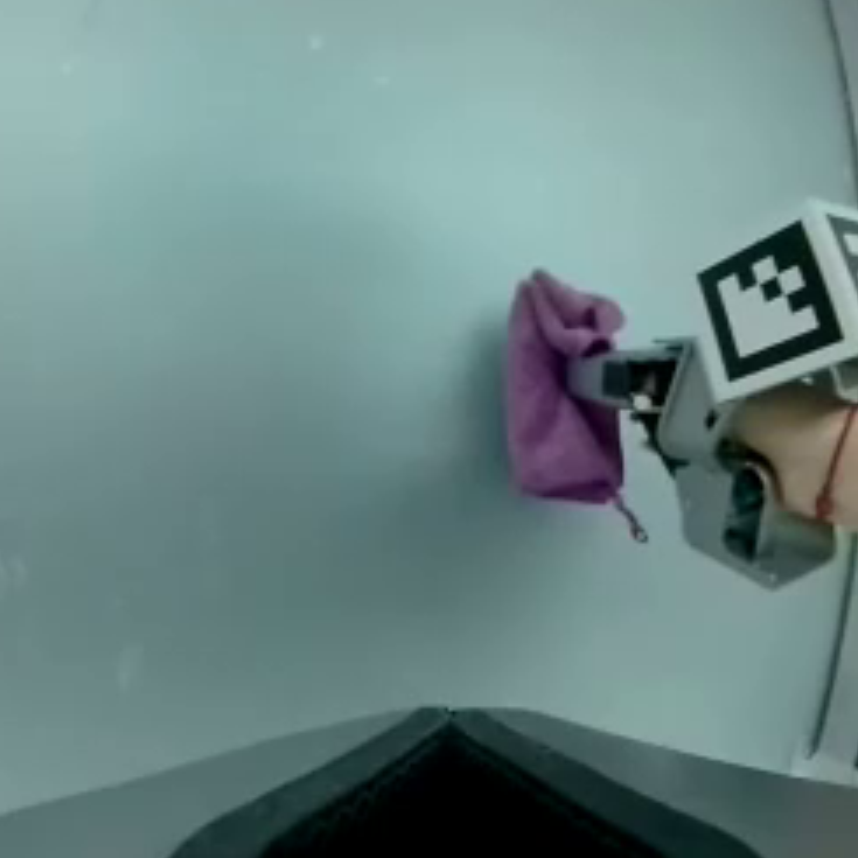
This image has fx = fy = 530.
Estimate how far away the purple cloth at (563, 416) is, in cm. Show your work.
True size ≈ 13.1 cm
Edges: (562, 498), (566, 285)
Size in pixels = √((566 − 562)² + (498 − 285)²) = 213 px
Distance = focal length × true size ÷ size in pixels = 530 × 13.1 ÷ 213 = 32.6 cm
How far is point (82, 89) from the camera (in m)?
0.238
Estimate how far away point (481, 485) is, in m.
0.333
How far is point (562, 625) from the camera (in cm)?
35.9
